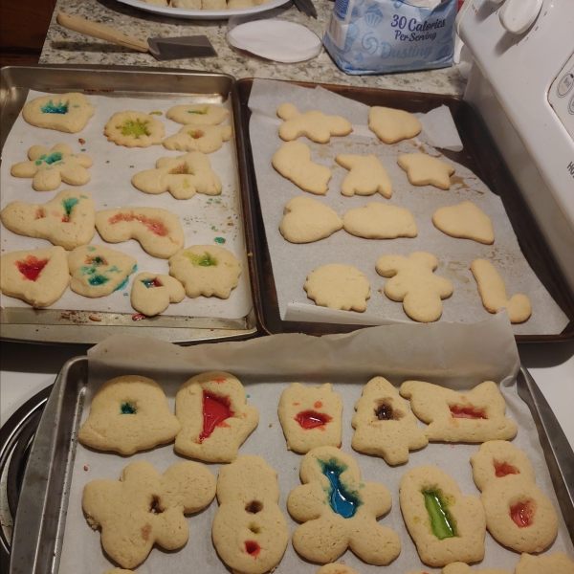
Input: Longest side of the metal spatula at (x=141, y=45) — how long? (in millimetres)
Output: 207 millimetres
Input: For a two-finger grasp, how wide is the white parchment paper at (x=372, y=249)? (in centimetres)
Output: 24.7 centimetres
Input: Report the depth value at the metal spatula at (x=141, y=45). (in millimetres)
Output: 1081 millimetres
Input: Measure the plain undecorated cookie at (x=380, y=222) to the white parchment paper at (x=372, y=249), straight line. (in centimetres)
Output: 3.2 centimetres
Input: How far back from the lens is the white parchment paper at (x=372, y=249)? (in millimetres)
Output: 944 millimetres
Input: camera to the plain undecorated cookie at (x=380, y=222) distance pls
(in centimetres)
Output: 95.0 centimetres
